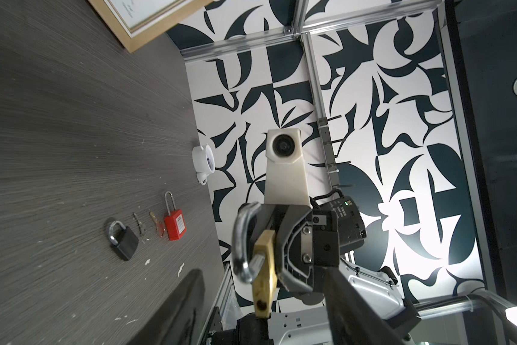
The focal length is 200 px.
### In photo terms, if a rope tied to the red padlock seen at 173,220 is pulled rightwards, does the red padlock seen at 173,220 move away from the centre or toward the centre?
toward the centre

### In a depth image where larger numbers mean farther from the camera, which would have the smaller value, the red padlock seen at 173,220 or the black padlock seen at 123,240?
the black padlock

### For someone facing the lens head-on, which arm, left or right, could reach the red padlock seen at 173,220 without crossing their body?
right

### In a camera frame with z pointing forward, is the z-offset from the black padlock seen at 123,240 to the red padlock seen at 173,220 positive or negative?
positive

